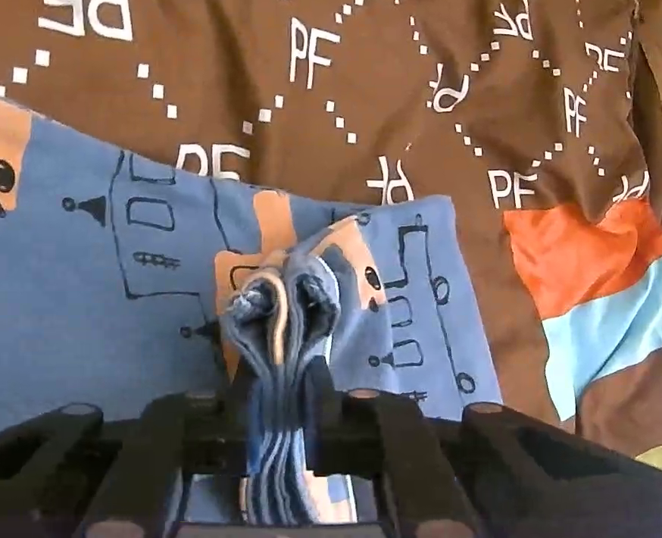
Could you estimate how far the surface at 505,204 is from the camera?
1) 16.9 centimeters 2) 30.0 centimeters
2)
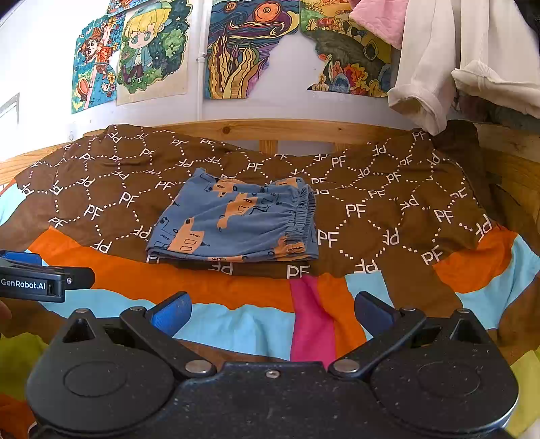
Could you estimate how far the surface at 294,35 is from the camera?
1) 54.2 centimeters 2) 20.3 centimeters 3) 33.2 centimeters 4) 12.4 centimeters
1)
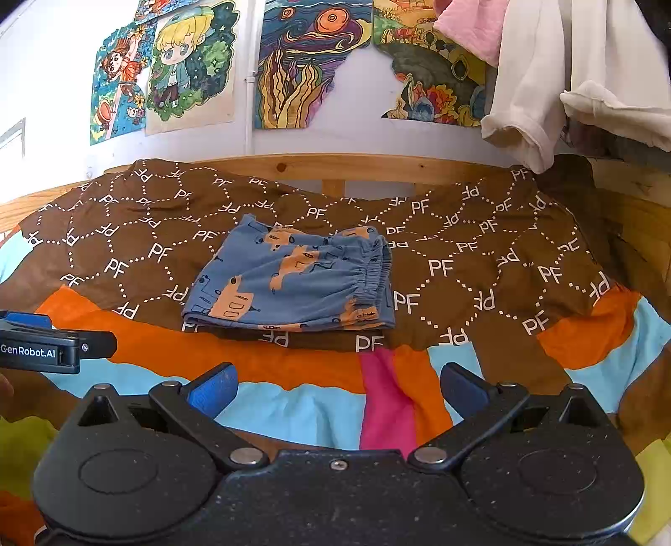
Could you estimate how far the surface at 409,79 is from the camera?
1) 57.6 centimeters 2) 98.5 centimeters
1)
